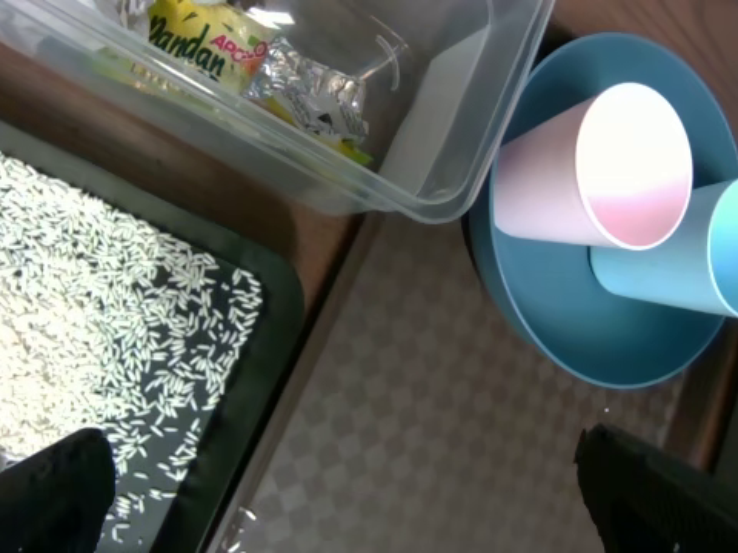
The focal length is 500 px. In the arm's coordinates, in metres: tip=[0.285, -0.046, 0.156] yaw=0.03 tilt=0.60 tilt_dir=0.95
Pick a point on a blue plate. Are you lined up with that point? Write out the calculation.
Blue plate: pixel (620, 340)
Going straight down, the gripper lands at: (213, 348)
Offset right in the image ≈ 0.252 m
Offset up in the image ≈ -0.003 m
Image right, in the arm's axes = (cos(yaw), sin(yaw)) = (cos(0.03), sin(0.03)) = (1.000, 0.030)
Image up, in the arm's axes = (-sin(yaw), cos(yaw)) = (-0.030, 1.000)
Move = offset right × image right + offset up × image up = 0.252 × (1.000, 0.030) + (-0.003) × (-0.030, 1.000) = (0.252, 0.005) m
Goal = tip + move = (0.285, -0.046) + (0.252, 0.005) = (0.537, -0.041) m
Distance to move = √(0.252² + 0.005²) = 0.252 m
Lined up (within 0.02 m)? 0.252 ≥ 0.02, so no
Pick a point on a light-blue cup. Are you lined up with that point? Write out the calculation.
Light-blue cup: pixel (674, 278)
Going straight down, the gripper lands at: (213, 348)
Offset right in the image ≈ 0.233 m
Offset up in the image ≈ 0.036 m
Image right, in the arm's axes = (cos(yaw), sin(yaw)) = (cos(0.03), sin(0.03)) = (1.000, 0.030)
Image up, in the arm's axes = (-sin(yaw), cos(yaw)) = (-0.030, 1.000)
Move = offset right × image right + offset up × image up = 0.233 × (1.000, 0.030) + 0.036 × (-0.030, 1.000) = (0.232, 0.043) m
Goal = tip + move = (0.285, -0.046) + (0.232, 0.043) = (0.517, -0.003) m
Distance to move = √(0.232² + 0.043²) = 0.236 m
Lined up (within 0.02 m)? 0.236 ≥ 0.02, so no
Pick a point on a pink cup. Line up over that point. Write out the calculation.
Pink cup: pixel (578, 186)
Going straight down, the gripper lands at: (213, 348)
Offset right in the image ≈ 0.148 m
Offset up in the image ≈ 0.077 m
Image right, in the arm's axes = (cos(yaw), sin(yaw)) = (cos(0.03), sin(0.03)) = (1.000, 0.030)
Image up, in the arm's axes = (-sin(yaw), cos(yaw)) = (-0.030, 1.000)
Move = offset right × image right + offset up × image up = 0.148 × (1.000, 0.030) + 0.077 × (-0.030, 1.000) = (0.146, 0.081) m
Goal = tip + move = (0.285, -0.046) + (0.146, 0.081) = (0.431, 0.035) m
Distance to move = √(0.146² + 0.081²) = 0.167 m
Lined up to begin with (within 0.02 m)? 0.167 ≥ 0.02, so no
